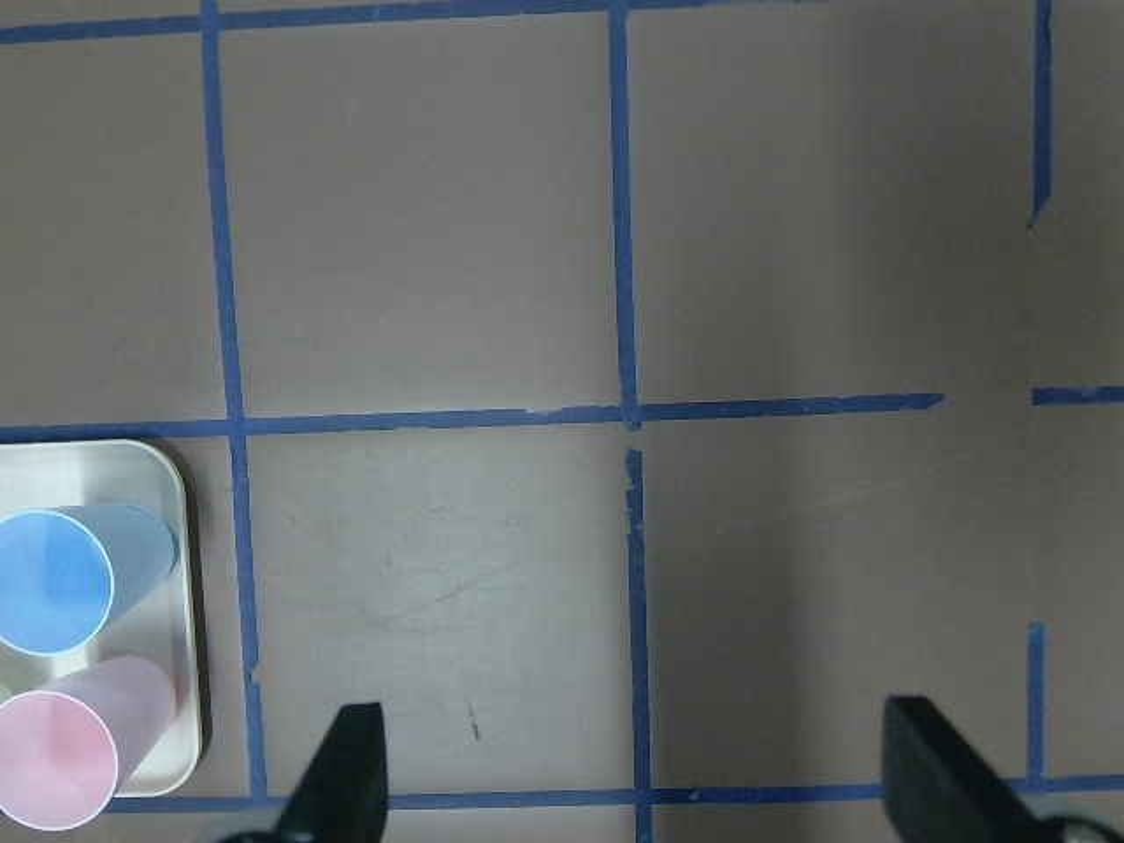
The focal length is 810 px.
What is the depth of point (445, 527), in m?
0.498
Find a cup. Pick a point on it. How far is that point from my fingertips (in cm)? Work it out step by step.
Where the fingertips would meet: pixel (630, 716), depth: about 16.0 cm
Cup: pixel (76, 736), depth: about 46.2 cm
Forward = object depth - fingertip depth = 46.2 - 16.0 = 30.2 cm
Right of the fingertips: about -29.2 cm
Down from the fingertips: about 12.0 cm
Total distance = sqrt(forward^2 + right^2 + down^2) = sqrt(30.2^2 + (-29.2)^2 + 12.0^2) = 43.7 cm
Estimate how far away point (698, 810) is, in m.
0.508
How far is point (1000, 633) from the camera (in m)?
0.494
